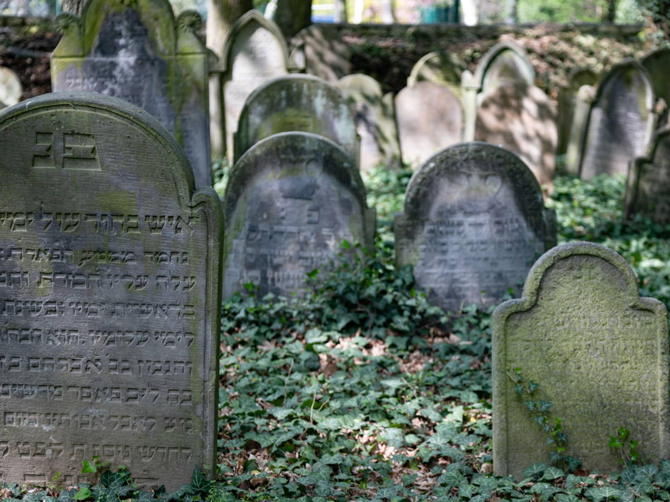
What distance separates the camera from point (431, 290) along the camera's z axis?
689cm

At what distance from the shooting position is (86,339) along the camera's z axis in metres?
4.08

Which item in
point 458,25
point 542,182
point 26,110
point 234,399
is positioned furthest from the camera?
point 458,25

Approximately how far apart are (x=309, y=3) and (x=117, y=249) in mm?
13157

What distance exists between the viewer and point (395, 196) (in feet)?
33.8

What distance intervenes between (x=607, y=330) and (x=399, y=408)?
4.77 feet

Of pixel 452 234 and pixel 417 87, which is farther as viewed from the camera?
pixel 417 87

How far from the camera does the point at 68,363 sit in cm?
411

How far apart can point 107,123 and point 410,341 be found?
3.23 metres

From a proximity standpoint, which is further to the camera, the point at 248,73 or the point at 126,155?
the point at 248,73

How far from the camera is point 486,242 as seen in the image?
692 centimetres

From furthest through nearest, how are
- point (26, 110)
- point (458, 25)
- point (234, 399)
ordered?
point (458, 25) > point (234, 399) > point (26, 110)

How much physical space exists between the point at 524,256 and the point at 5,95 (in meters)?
9.08

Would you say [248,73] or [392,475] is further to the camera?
[248,73]

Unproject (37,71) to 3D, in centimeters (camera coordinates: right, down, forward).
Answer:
(-567, -342, 1567)

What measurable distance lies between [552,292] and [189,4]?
24.2 metres

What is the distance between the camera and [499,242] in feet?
22.8

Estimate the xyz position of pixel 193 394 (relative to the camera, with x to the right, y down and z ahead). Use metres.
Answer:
(-0.70, 0.72, 4.08)

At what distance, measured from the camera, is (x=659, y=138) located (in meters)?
9.00

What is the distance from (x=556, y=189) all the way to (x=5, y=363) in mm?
8355

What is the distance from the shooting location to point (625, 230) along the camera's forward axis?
9153mm

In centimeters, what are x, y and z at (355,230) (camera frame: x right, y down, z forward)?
(17, -17, 684)

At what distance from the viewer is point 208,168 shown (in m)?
9.01
